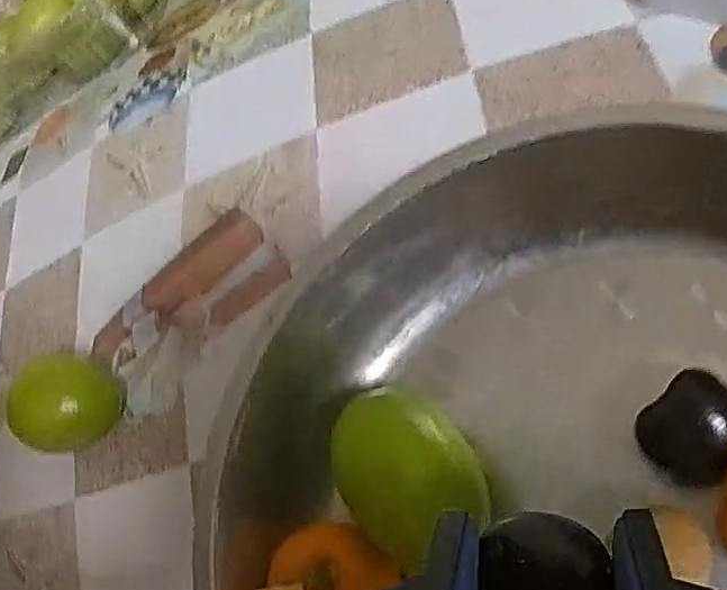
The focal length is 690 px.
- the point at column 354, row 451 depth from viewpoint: 18 cm.
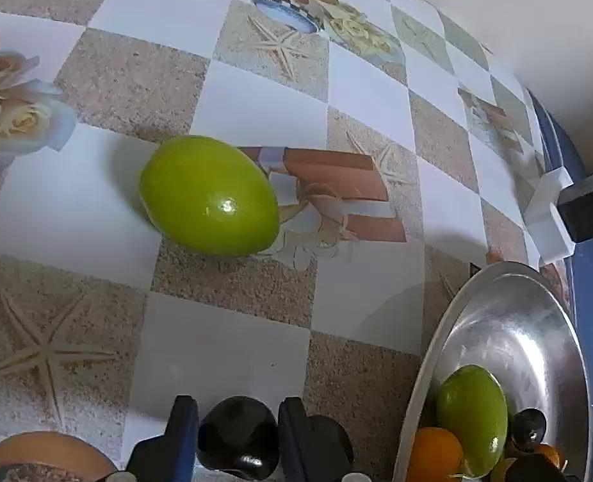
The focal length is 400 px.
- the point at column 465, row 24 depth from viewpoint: 38 cm.
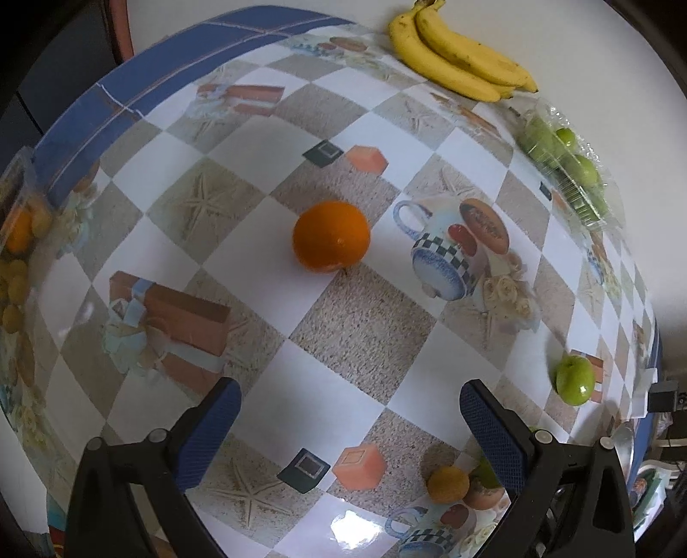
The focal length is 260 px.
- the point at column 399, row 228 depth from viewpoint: 16 cm.
